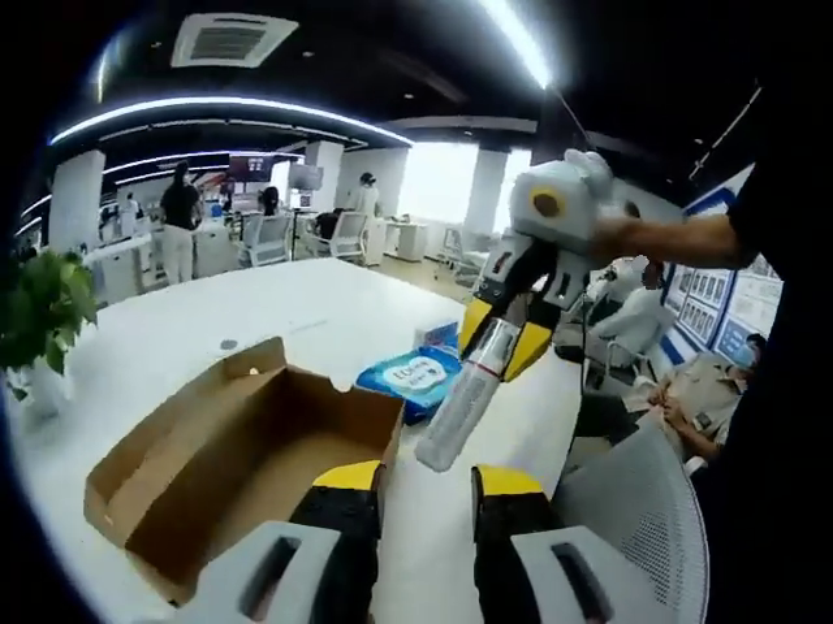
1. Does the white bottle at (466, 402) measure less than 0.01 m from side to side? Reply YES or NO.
NO.
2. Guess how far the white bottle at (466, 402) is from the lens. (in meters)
0.185 m.
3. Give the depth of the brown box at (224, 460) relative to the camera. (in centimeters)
19.3 cm.
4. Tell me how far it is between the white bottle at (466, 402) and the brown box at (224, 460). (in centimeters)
23.8 cm.
